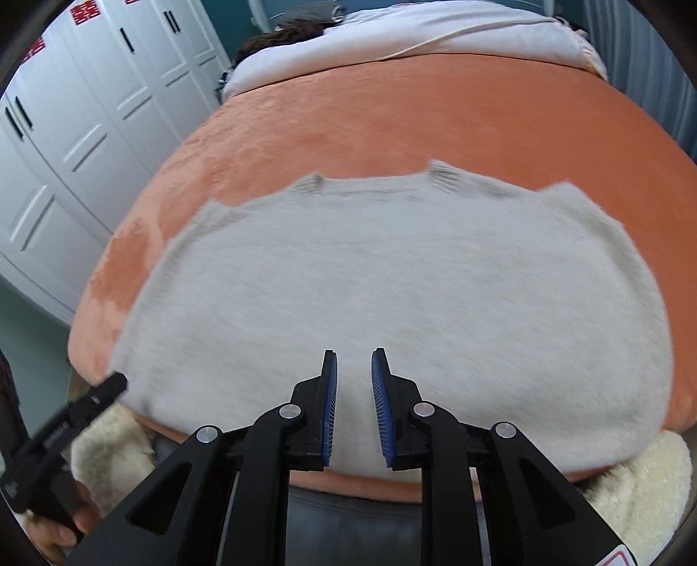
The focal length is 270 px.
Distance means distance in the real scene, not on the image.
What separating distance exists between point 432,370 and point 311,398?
0.294 feet

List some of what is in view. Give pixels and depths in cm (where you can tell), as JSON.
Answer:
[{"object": "white blanket", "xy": [413, 30]}, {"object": "flat grey sweater", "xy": [391, 295], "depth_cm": 19.2}, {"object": "orange plush bed", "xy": [435, 112], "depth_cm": 37.2}]

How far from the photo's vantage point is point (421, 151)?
31.6 cm

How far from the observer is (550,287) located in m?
0.17

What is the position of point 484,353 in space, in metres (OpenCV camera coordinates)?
(0.083, 0.038, 0.151)

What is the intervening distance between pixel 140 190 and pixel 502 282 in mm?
1510

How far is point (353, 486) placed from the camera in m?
0.14

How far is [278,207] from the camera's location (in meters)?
0.30

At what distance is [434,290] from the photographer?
0.19 metres

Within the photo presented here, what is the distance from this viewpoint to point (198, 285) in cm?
23.8

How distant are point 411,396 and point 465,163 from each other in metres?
0.31

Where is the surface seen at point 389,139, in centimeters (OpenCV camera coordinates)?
(5.7, -22.4, 34.6)

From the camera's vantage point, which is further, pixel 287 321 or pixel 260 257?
pixel 260 257

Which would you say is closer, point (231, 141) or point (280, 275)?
point (280, 275)

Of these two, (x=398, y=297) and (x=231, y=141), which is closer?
(x=398, y=297)

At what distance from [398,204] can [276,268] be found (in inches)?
5.30

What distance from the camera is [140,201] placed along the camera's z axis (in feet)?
1.60

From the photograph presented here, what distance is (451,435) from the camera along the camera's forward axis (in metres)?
0.07
